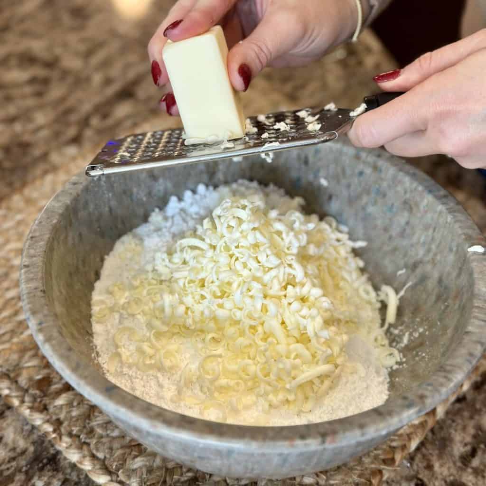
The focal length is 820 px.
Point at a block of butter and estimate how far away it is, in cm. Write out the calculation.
Position in the image: (204, 87)
Endpoints: (190, 38), (218, 140)
Span in pixels = √((218 - 190)² + (140 - 38)²) = 106 px
Real span ≈ 6.3 cm
Distance from the camera = focal length · real span / span in pixels = 820 · 6.3 / 106 = 48.7 cm
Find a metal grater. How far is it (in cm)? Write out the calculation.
Position in the image: (248, 144)
Endpoints: (88, 166), (399, 93)
Span in pixels = √((399 - 88)² + (166 - 93)²) = 319 px
Real span ≈ 18.9 cm
Distance from the camera = focal length · real span / span in pixels = 820 · 18.9 / 319 = 48.6 cm
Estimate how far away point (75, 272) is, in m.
0.51
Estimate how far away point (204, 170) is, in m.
0.57
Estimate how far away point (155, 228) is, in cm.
56.1
